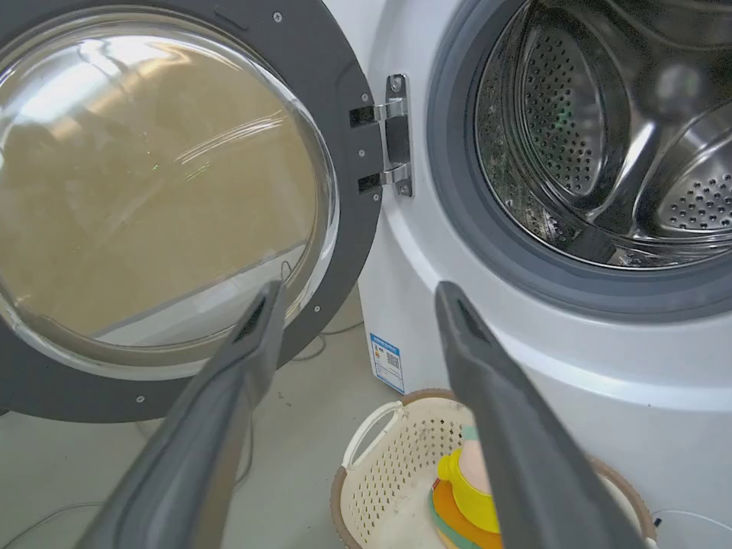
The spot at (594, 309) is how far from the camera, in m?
0.374
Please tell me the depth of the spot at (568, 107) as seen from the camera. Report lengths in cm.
65.1
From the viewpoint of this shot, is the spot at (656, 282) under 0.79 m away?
yes
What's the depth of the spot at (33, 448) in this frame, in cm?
67.8
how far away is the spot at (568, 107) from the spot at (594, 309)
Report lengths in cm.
44.7
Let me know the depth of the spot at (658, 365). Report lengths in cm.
34.8
